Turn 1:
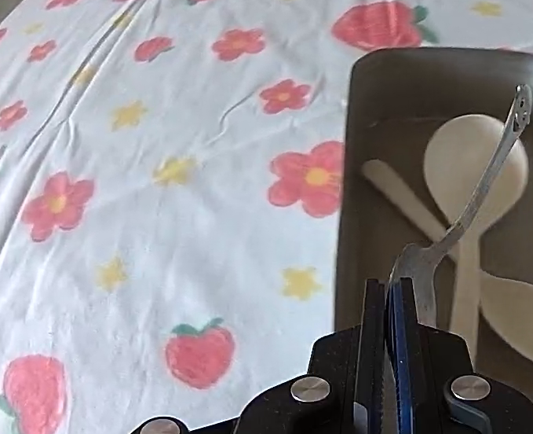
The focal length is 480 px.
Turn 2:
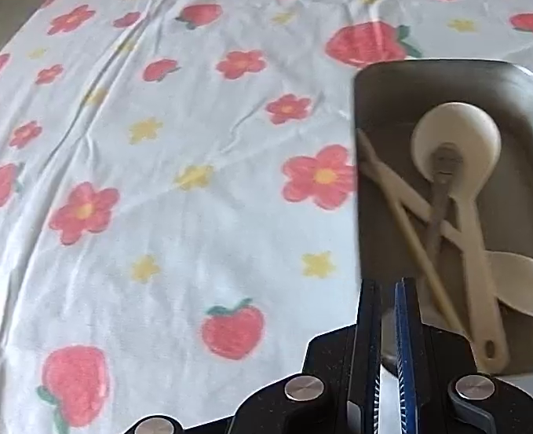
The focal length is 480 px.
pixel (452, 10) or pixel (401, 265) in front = pixel (401, 265)
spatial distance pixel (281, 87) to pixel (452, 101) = 0.139 m
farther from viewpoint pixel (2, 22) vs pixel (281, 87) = pixel (2, 22)
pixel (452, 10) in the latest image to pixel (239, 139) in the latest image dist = 0.259 m
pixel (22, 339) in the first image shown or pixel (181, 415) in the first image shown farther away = pixel (22, 339) in the first image shown
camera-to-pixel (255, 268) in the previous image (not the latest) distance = 0.246 m
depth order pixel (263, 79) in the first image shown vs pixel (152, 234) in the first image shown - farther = pixel (263, 79) in the first image shown
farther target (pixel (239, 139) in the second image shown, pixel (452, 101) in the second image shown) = pixel (239, 139) in the second image shown
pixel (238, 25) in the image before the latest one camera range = 0.384 m
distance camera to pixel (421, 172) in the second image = 0.287 m
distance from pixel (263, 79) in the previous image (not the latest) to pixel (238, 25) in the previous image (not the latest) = 0.082 m
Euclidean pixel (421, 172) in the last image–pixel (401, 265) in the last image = 0.065 m
